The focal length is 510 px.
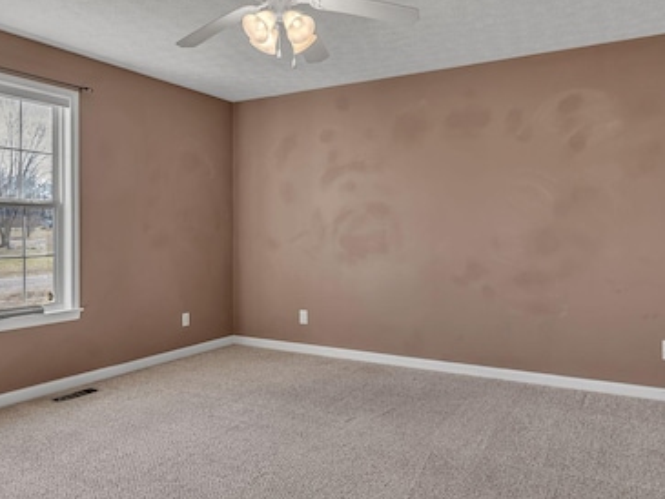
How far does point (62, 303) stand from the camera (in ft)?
13.2

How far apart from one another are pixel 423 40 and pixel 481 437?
2.60 m

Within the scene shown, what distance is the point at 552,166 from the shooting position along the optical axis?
3.69 metres

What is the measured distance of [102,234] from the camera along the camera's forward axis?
4194 mm

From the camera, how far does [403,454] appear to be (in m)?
2.68

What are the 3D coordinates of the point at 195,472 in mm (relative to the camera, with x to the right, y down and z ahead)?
(-646, 1068, 2560)

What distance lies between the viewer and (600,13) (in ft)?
9.80

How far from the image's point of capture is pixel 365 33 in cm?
337

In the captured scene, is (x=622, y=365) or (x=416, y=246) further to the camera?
(x=416, y=246)

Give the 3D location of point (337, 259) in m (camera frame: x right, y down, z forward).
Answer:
(0.07, 0.08, 4.75)

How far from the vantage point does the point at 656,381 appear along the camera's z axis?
3.40 metres

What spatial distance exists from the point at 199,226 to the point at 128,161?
93cm

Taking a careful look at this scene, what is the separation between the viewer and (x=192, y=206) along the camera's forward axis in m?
4.92

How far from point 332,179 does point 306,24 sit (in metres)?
2.49

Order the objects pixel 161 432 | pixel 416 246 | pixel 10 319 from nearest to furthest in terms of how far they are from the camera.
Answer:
pixel 161 432
pixel 10 319
pixel 416 246

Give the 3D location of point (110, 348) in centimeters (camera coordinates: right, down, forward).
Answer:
(-176, 79, 428)

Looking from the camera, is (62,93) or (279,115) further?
(279,115)

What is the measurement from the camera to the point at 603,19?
3069 mm

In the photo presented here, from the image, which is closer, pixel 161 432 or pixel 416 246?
pixel 161 432

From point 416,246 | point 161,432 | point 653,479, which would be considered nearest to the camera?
point 653,479

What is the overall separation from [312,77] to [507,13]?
6.07ft

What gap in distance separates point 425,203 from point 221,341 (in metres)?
2.49

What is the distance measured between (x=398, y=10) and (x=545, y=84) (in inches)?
77.2
